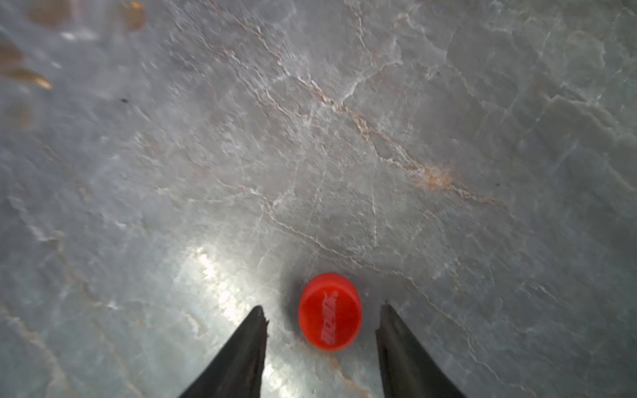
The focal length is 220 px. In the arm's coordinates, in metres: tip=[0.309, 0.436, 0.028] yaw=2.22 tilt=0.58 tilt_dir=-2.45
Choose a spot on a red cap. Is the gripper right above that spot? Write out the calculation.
Red cap: pixel (330, 310)
Going straight down, the gripper lands at: (321, 318)
Error right in the picture ≈ 0.004 m
Error up in the picture ≈ 0.003 m
Picture right, in the arm's axes = (cos(yaw), sin(yaw)) = (cos(2.22), sin(2.22)) = (-0.605, 0.797)
Picture up, in the arm's axes = (-sin(yaw), cos(yaw)) = (-0.797, -0.605)
Move = error right × picture right + error up × picture up = 0.004 × (-0.605, 0.797) + 0.003 × (-0.797, -0.605) = (-0.005, 0.001) m
New position = tip + move = (0.309, 0.436) + (-0.005, 0.001) = (0.304, 0.437) m
Distance to move = √((-0.005)² + 0.001²) = 0.005 m
Lined up (within 0.02 m)? 0.005 < 0.02, so yes
